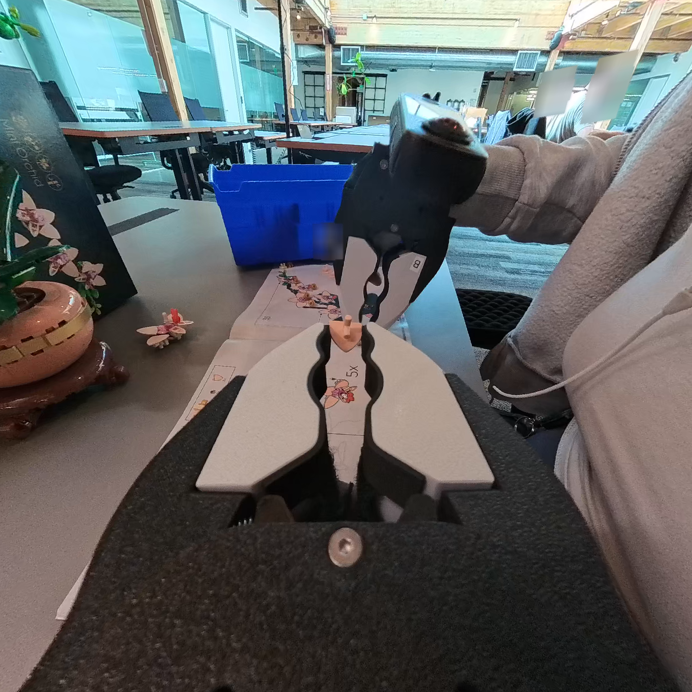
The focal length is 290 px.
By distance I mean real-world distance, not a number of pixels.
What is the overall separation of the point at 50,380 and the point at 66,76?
571.5cm

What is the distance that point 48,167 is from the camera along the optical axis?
0.775 feet

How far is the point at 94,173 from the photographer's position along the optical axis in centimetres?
219.1

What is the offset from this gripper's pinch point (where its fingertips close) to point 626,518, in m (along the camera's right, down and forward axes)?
(0.140, 0.095, 0.001)

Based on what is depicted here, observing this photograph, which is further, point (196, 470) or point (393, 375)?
point (393, 375)

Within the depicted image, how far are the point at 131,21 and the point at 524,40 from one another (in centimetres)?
606.4

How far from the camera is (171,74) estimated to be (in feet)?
11.28

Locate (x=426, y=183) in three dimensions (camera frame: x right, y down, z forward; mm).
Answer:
(38, -77, 138)

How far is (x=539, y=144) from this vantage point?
0.25 meters

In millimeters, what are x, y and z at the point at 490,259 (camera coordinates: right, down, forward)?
(1185, -709, 2383)

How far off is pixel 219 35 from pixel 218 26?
0.392 ft

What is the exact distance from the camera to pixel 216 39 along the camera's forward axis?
4877 millimetres

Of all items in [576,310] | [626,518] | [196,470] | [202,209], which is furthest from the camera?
[202,209]

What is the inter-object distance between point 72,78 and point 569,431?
5.92m

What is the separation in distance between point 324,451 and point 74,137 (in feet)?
9.43

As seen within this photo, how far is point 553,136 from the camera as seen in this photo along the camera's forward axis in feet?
8.20

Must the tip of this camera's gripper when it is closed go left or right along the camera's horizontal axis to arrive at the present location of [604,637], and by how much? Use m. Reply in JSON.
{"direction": "right", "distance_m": 0.038}

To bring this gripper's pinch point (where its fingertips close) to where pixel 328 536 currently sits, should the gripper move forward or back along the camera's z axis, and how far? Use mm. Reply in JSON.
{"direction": "back", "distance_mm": 93}

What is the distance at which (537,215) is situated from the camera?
0.879 ft

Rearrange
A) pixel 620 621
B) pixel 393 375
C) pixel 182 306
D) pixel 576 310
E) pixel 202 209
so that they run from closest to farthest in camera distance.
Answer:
pixel 620 621 < pixel 393 375 < pixel 576 310 < pixel 182 306 < pixel 202 209

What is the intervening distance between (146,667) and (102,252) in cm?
35.7

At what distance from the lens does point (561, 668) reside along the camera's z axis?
0.04m

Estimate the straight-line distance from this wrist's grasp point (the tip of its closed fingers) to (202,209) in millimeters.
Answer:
689

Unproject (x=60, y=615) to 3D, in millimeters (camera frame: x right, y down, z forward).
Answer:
(-120, 113, 122)

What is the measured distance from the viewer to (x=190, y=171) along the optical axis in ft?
9.55

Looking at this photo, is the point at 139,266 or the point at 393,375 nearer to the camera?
the point at 393,375

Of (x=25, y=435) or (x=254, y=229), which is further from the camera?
(x=254, y=229)
